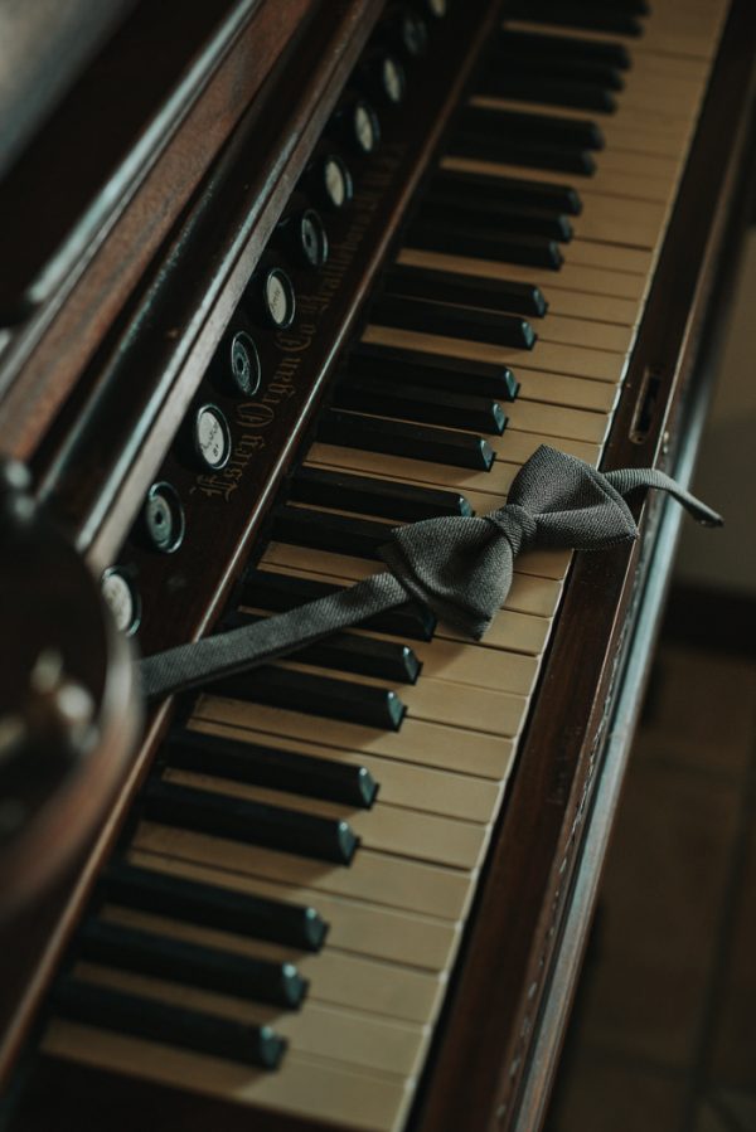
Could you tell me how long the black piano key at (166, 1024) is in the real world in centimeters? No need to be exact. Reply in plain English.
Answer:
About 9 cm.
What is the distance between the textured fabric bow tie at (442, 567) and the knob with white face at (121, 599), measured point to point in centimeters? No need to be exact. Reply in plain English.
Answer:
It comes to 14 cm.
